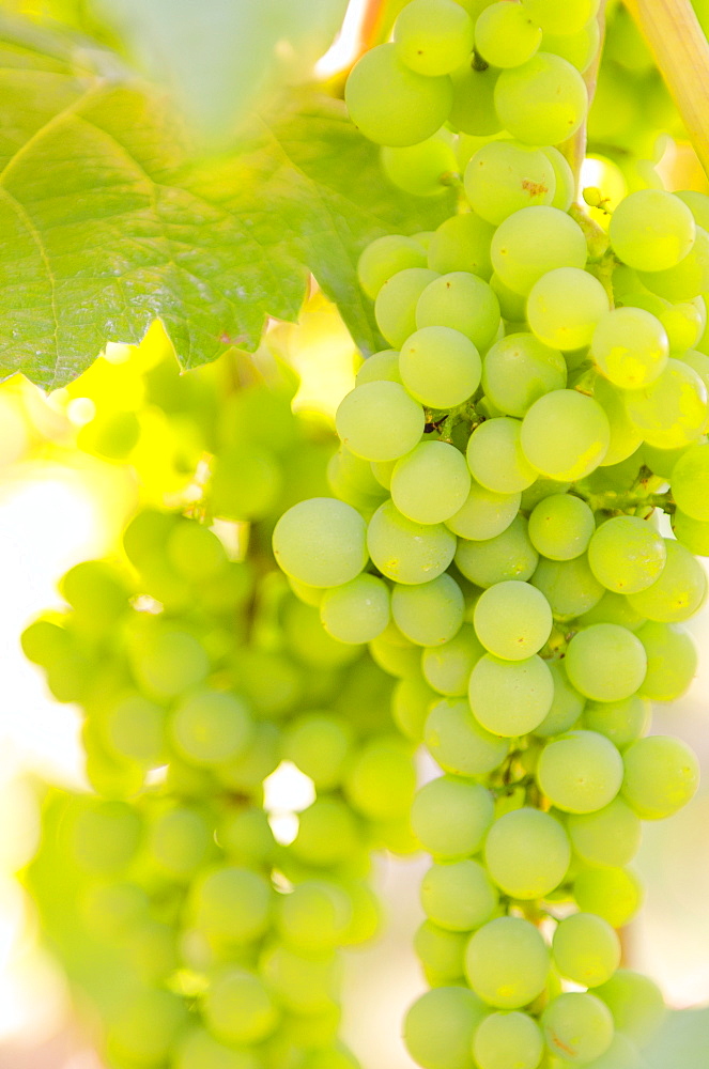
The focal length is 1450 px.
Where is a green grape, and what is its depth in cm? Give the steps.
Pixel: (402, 98)
Edges: (351, 76), (441, 124)
Size in the image = √((441 - 351)² + (124 - 76)²) = 102 px
True size ≈ 1.5 cm
Distance = focal length × true size / size in the image = 1450 × 1.5 / 102 = 21.3 cm
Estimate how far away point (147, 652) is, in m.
0.262
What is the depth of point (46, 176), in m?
0.244
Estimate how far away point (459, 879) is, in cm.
21.8
